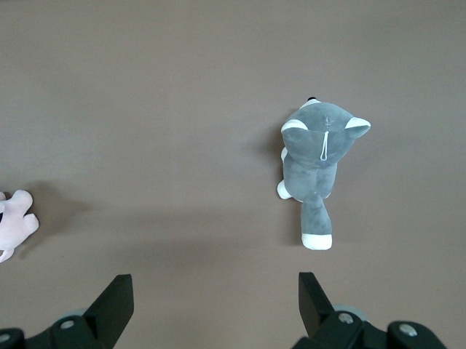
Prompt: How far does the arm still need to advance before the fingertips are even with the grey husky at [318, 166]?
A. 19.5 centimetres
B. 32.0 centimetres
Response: B

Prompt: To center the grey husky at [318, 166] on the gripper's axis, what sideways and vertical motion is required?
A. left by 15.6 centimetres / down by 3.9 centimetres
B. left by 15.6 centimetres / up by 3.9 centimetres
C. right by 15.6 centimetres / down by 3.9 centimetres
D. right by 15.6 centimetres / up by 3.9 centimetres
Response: D

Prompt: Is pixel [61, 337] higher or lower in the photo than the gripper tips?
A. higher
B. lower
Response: B

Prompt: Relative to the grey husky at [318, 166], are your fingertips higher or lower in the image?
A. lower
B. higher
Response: A

